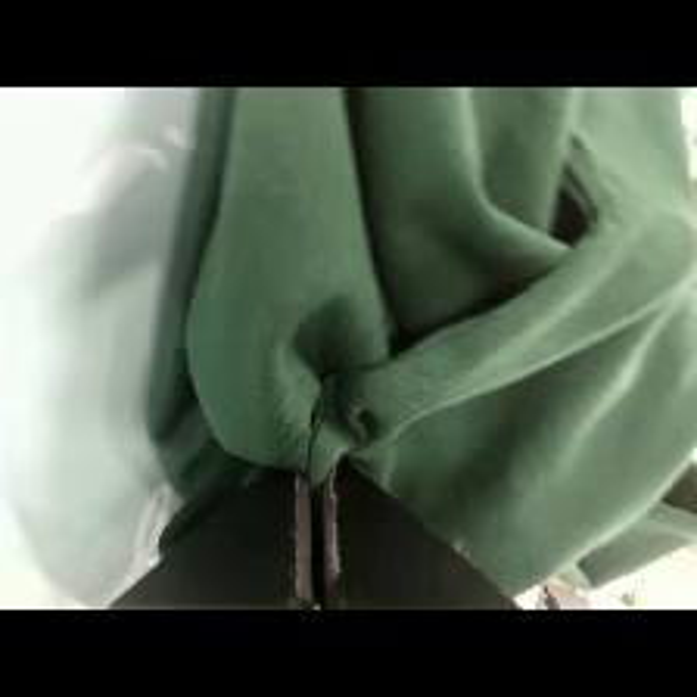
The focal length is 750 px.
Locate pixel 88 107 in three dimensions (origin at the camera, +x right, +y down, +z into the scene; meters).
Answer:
(-0.046, -0.049, 0.145)

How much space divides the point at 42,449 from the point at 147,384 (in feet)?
0.108

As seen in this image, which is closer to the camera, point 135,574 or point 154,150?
point 154,150

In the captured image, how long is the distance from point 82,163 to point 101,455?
0.239ft

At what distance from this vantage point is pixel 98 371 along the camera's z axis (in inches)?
6.81

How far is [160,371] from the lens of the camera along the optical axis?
0.624ft

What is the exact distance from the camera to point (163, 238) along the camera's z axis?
0.177 meters

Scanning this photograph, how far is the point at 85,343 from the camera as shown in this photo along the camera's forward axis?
0.167m

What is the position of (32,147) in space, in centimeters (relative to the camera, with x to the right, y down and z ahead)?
(-5.4, -3.9, 13.8)

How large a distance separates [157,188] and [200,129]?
1.8cm

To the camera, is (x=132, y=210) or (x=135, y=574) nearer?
(x=132, y=210)

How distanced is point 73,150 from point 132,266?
0.104 feet

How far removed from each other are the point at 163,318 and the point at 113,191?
3.8 cm

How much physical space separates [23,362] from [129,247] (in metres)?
0.035

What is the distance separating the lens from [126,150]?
157 mm

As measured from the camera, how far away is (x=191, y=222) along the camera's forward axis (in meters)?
0.180

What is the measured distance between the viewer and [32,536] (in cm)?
17.4

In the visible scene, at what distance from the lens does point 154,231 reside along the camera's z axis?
0.173 meters

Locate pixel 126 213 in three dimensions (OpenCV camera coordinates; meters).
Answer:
(-0.043, -0.032, 0.163)

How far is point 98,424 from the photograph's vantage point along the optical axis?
0.179 metres

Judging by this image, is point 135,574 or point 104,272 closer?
point 104,272
